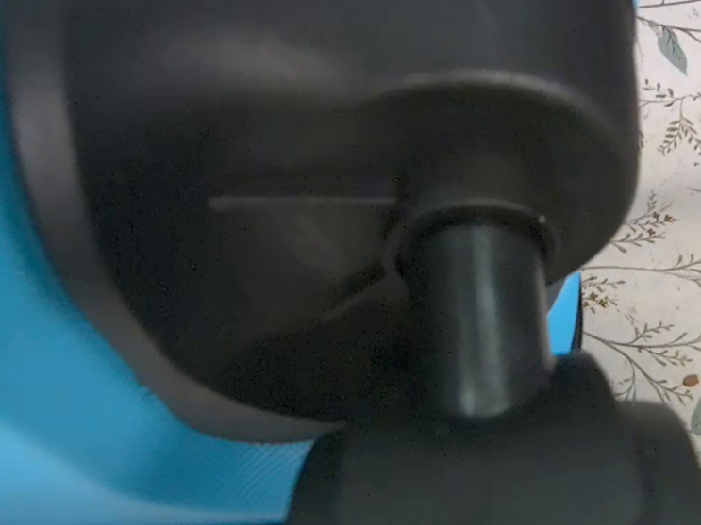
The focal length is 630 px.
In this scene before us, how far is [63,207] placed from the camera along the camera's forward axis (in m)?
0.072

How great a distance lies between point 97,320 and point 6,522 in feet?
0.154

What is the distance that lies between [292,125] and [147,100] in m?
0.013

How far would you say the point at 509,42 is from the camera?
6.2cm

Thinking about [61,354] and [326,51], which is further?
[61,354]

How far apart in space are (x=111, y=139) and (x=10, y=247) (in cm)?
2.2

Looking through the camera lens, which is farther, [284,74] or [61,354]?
[61,354]

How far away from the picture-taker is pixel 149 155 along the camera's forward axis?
7.0 centimetres

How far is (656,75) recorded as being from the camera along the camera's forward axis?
348mm

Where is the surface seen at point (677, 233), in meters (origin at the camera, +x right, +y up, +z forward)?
(0.171, 0.015, 0.305)

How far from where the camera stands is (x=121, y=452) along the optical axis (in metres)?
0.100

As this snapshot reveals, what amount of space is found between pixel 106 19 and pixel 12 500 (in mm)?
67

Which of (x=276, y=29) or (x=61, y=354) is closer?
(x=276, y=29)

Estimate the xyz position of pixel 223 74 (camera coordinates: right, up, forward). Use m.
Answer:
(-0.011, 0.016, 0.066)

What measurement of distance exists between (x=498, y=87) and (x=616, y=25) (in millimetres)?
18

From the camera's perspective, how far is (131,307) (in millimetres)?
77

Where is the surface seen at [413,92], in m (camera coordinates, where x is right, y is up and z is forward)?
(0.007, 0.015, 0.062)

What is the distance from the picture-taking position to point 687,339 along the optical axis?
280 millimetres

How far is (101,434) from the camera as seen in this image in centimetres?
9.7

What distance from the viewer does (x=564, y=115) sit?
6.1 cm
